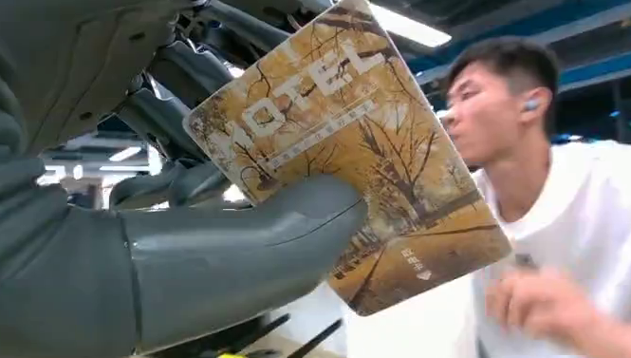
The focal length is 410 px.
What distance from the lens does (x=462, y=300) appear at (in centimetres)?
50.5

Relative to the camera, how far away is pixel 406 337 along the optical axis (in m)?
0.438

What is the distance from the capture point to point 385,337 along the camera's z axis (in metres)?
0.419

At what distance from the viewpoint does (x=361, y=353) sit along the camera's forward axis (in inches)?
15.63

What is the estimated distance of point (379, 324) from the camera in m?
0.414

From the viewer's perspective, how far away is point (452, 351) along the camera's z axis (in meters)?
0.487

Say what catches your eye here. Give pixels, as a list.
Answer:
- hotel card (355, 150)

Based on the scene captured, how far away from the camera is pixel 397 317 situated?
430 mm
